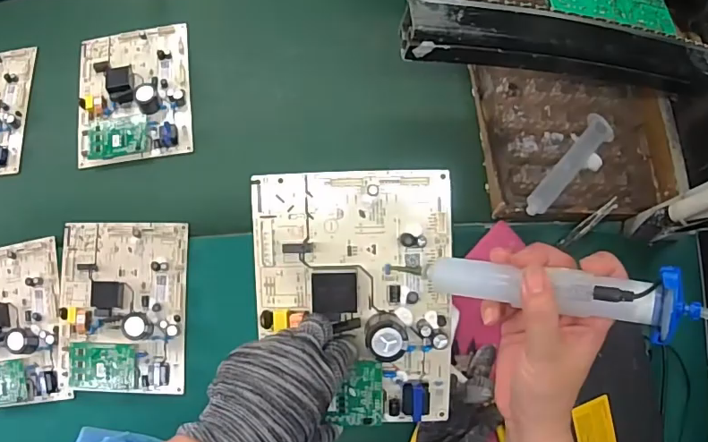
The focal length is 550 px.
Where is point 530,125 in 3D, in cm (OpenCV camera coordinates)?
(22.4, -12.5, 66.8)

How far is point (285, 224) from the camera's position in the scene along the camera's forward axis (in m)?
0.406

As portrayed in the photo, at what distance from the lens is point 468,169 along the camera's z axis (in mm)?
672

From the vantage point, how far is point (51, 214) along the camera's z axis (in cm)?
58.1

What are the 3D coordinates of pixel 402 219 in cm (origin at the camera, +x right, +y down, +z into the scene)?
(3.6, -0.1, 40.5)

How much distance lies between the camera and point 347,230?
1.339 ft

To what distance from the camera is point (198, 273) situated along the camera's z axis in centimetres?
59.8

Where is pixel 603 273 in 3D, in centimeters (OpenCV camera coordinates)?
(16.3, 2.9, 33.2)

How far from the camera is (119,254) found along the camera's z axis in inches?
22.64

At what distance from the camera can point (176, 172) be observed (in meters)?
0.631

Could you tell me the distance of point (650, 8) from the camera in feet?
1.960

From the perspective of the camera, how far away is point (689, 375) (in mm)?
602

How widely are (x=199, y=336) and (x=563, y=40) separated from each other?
513mm
